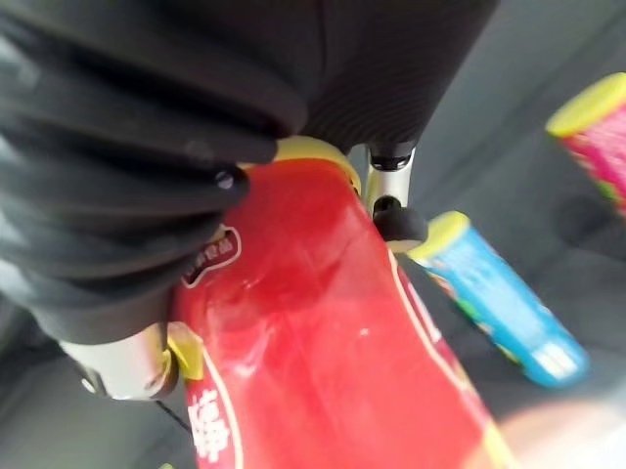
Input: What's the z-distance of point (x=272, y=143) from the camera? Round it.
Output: approx. 0.06 meters
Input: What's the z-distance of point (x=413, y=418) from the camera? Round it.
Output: approx. 0.06 meters
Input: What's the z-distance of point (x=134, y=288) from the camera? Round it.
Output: approx. 0.06 meters
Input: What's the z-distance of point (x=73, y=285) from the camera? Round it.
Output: approx. 0.06 meters
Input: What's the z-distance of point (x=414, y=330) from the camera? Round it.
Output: approx. 0.07 meters
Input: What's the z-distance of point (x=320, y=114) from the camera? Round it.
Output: approx. 0.08 meters
